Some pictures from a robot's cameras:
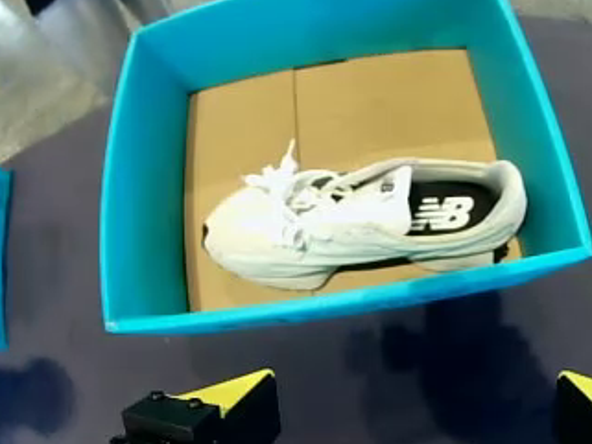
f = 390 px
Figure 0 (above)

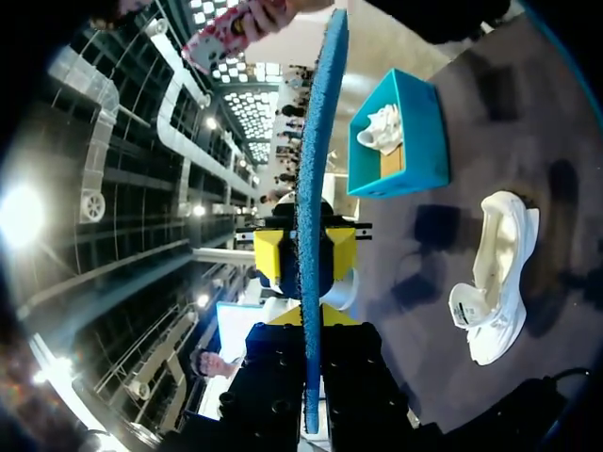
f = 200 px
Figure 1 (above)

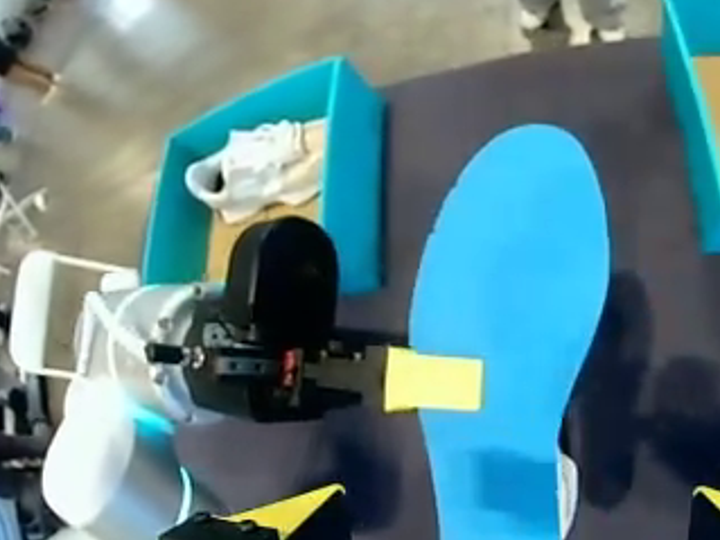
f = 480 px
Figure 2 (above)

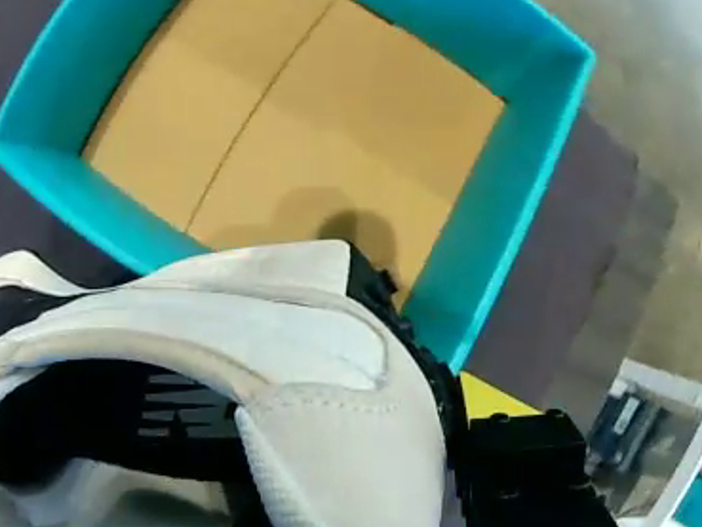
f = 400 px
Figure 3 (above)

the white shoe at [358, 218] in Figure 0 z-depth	10.7 inches
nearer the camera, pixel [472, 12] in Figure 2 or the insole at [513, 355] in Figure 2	the insole at [513, 355] in Figure 2
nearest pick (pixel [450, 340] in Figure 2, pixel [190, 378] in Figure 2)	pixel [450, 340] in Figure 2
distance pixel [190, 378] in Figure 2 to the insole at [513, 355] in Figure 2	7.7 inches
